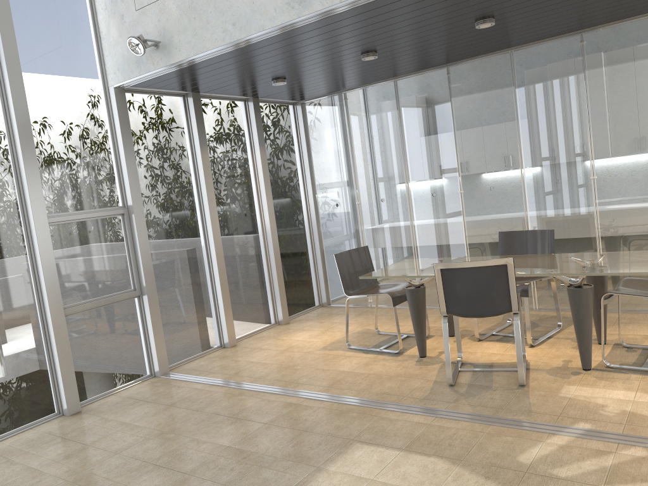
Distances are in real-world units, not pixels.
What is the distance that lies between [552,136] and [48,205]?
15.3 feet

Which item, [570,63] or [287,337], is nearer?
[570,63]

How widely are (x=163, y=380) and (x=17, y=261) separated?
1.65 meters

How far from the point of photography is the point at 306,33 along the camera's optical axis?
13.6 ft

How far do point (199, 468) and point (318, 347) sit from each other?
7.74 feet

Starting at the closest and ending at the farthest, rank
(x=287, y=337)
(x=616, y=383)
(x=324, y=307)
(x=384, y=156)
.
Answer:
(x=616, y=383), (x=287, y=337), (x=384, y=156), (x=324, y=307)

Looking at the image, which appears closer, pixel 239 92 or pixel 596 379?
pixel 596 379

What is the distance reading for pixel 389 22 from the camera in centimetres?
413

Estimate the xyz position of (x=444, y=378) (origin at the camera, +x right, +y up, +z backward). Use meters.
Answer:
(0.92, -1.03, -4.28)

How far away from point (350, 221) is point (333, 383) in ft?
9.61

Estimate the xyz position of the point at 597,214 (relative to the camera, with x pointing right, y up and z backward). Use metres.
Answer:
(2.63, 0.27, -5.39)

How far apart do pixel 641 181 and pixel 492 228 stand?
147 cm

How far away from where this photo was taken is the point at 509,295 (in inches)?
153

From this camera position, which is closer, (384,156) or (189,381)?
(189,381)

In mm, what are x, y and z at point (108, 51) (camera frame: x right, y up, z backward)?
(-1909, 1696, -4973)

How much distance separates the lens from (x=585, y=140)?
5.35 metres

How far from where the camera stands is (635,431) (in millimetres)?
3100

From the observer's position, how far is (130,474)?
11.0 ft

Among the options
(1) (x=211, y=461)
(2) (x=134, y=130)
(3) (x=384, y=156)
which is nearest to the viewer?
(1) (x=211, y=461)

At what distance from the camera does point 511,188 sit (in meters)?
5.87

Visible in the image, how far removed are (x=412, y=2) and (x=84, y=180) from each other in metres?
3.08

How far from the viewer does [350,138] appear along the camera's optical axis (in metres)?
6.86

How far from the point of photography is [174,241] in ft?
18.4
